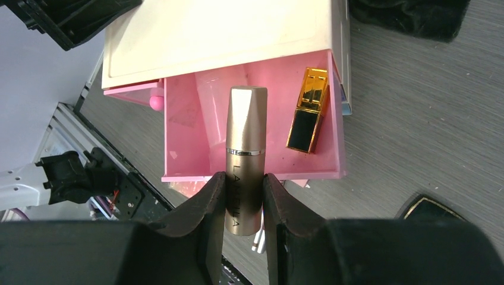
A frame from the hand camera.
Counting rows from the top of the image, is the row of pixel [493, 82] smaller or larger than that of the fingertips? smaller
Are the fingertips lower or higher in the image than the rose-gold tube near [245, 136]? lower
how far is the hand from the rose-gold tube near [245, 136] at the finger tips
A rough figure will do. 3 cm
